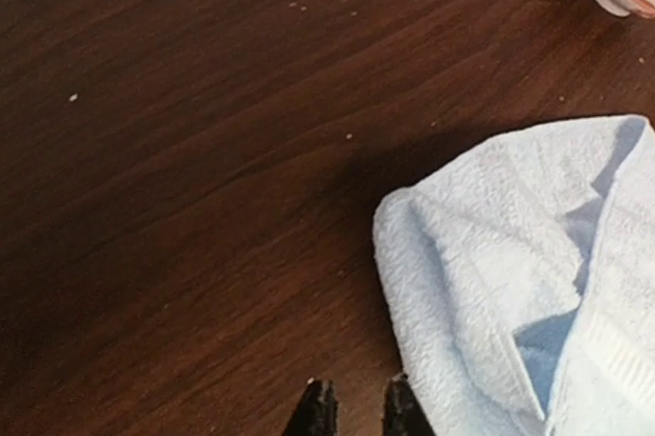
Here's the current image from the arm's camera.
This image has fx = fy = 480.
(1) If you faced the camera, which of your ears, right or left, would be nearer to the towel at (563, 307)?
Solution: left
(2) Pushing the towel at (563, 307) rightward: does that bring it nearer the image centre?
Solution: no
